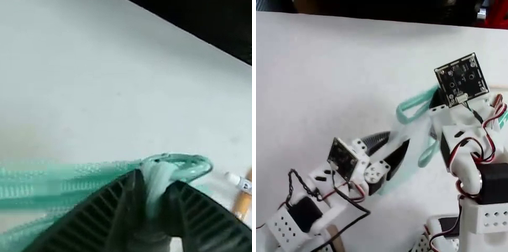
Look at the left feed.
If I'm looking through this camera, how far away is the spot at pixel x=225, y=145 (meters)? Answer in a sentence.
The z-distance from the camera to the spot at pixel x=225, y=145 is 0.407 meters.

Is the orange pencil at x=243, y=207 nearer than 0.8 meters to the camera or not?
yes

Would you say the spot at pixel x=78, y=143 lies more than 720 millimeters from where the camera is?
no

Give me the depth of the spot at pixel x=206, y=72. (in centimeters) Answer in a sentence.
Looking through the camera, the spot at pixel x=206, y=72 is about 45.2 centimeters away.

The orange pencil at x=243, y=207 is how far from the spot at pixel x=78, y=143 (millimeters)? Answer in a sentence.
The segment joining the spot at pixel x=78, y=143 and the orange pencil at x=243, y=207 has a length of 175 millimeters.

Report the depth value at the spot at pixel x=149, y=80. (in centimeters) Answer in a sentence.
Along the camera's viewing axis, the spot at pixel x=149, y=80 is 42.8 centimeters out.

